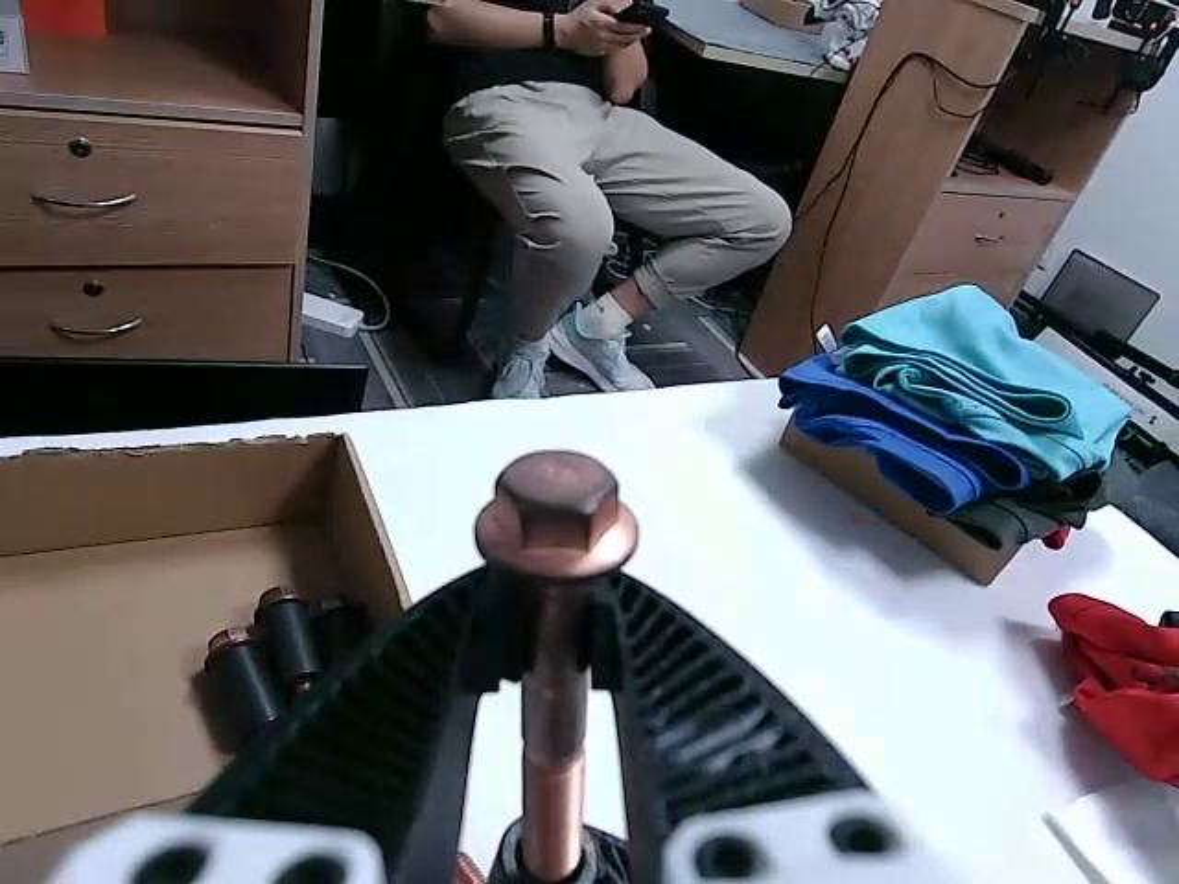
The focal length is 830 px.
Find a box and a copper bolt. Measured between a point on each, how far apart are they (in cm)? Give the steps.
Box: at (850, 468), depth ≈ 51.5 cm
Copper bolt: at (559, 529), depth ≈ 11.0 cm
Offset across the image ≈ 16.5 cm
Depth offset = 51.5 - 11.0 = 40.5 cm
Distance = √(offset across the image² + depth offset²) = √(16.5² + 40.5²) = 43.7 cm
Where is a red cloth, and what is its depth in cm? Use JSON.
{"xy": [1124, 658], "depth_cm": 40.5}
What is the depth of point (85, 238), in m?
1.03
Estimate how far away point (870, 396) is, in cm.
47.7
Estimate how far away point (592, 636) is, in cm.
11.2
